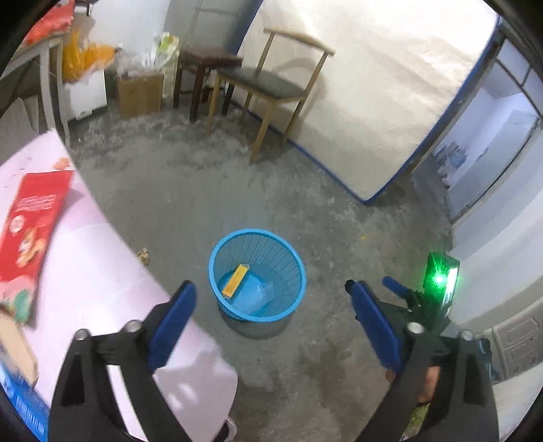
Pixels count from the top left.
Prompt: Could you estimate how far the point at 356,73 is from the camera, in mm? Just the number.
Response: 875

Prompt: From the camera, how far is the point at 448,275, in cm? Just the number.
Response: 14.9

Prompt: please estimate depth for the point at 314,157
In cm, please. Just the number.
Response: 131.7

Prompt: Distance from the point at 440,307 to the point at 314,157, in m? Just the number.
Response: 1.303

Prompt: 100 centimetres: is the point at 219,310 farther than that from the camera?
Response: No

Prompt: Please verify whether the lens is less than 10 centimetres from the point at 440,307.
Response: No

